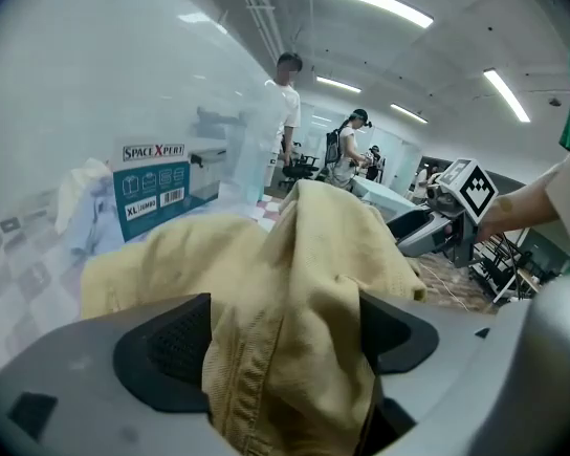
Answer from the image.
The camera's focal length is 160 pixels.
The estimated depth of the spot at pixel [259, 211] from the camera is 0.46 m.
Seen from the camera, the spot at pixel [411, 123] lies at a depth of 3.81 m.
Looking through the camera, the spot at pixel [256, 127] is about 0.26 m away.
